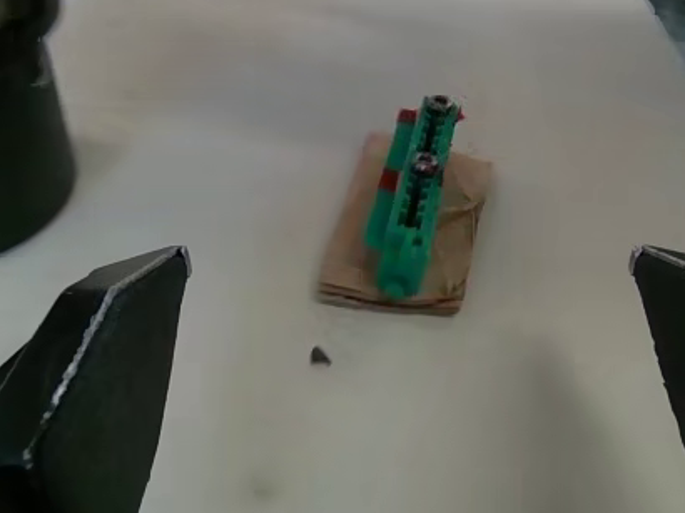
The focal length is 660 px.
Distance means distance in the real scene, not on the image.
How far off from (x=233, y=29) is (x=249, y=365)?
0.115 meters

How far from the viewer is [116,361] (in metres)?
0.075

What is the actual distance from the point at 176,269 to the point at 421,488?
50 millimetres

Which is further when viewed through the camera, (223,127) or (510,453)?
(223,127)

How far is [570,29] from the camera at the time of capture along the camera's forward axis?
208mm

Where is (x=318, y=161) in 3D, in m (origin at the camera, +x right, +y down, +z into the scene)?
(-0.006, -0.023, 0.154)

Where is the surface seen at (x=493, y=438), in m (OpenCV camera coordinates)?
(0.025, 0.030, 0.110)

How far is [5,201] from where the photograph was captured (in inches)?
4.78

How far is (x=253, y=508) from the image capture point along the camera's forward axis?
9.9cm

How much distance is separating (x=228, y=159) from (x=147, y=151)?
18mm

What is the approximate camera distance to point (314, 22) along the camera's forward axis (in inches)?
7.73

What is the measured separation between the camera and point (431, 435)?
0.359 feet

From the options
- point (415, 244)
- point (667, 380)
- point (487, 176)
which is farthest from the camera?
point (487, 176)

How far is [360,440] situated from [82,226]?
0.234 ft

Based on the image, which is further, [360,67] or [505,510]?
[360,67]

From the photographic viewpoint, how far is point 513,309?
12.8 centimetres

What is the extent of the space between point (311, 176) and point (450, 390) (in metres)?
0.060

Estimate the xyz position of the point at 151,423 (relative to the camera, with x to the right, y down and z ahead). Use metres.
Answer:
(-0.025, 0.021, 0.087)

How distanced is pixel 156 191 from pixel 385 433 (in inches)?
2.85

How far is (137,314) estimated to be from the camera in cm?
8.2

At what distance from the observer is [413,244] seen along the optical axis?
0.390 ft

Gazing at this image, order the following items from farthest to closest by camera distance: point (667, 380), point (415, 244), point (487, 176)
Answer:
1. point (487, 176)
2. point (415, 244)
3. point (667, 380)
